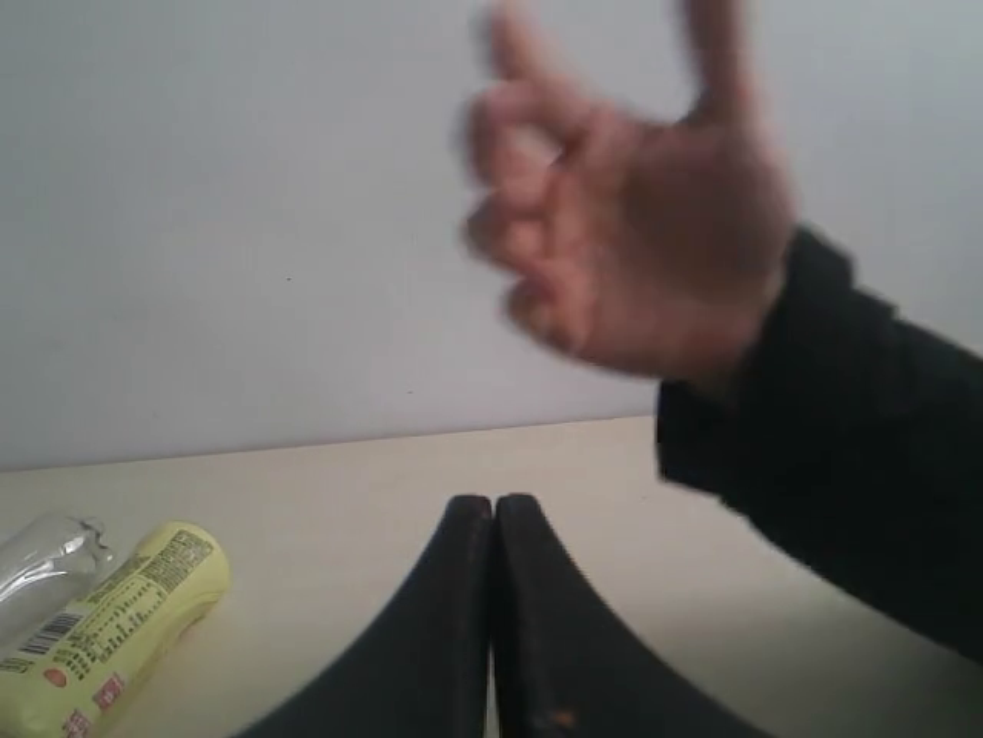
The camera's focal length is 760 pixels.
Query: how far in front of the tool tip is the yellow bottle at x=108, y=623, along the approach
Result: 23.5 cm.
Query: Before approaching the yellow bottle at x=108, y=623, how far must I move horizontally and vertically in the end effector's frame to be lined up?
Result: 20.4 cm to the left, then 21.4 cm down.
